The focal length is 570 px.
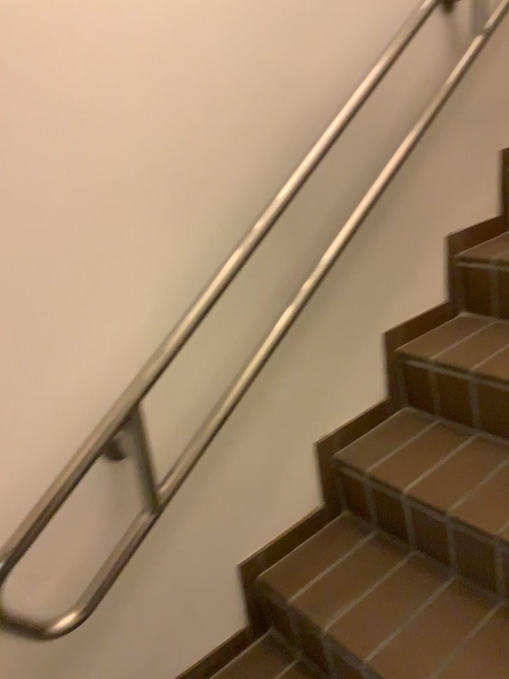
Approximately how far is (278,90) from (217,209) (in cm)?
27

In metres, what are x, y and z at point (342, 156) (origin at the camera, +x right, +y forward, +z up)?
(0.20, 1.27, 0.39)

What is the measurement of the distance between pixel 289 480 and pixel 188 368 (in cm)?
44

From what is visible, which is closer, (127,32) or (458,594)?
(127,32)

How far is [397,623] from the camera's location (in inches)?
44.8

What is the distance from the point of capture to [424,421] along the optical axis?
4.84ft

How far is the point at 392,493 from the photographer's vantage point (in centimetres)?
124

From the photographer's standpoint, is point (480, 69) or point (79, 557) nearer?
point (79, 557)

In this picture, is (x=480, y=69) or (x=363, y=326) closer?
(x=363, y=326)

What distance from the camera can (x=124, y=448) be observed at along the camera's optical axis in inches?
40.0

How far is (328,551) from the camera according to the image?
4.43 ft

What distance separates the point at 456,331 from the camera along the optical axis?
1.54 metres

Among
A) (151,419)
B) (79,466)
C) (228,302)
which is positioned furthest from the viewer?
(228,302)

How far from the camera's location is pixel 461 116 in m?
1.54

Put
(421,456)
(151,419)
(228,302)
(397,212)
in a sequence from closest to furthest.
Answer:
(151,419) → (228,302) → (421,456) → (397,212)

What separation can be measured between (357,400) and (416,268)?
39cm

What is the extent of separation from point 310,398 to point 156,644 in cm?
62

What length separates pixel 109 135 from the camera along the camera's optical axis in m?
0.90

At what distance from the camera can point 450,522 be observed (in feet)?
3.73

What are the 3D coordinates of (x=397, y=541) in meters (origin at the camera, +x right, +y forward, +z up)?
(0.33, 1.31, -0.48)

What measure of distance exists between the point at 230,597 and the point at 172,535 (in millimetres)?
266

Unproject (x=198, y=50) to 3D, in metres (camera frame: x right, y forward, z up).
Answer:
(-0.09, 0.97, 0.48)

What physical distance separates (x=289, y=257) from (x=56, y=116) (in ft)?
1.76
